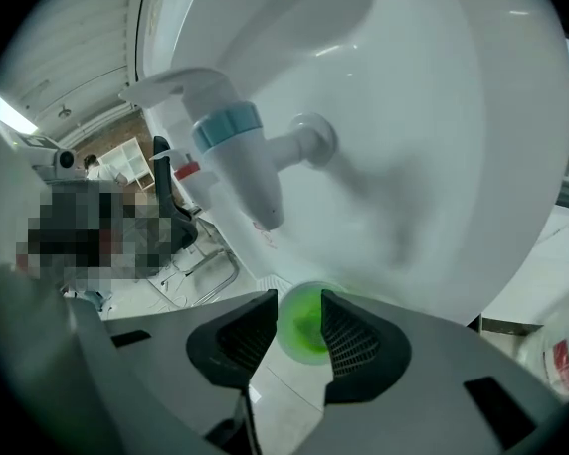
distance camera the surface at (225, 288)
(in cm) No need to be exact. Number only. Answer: 96
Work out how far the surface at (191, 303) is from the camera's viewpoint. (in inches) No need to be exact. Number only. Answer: 37
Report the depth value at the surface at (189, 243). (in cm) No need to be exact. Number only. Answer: 80
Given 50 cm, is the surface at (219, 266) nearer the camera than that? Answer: no
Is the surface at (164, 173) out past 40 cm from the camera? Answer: yes
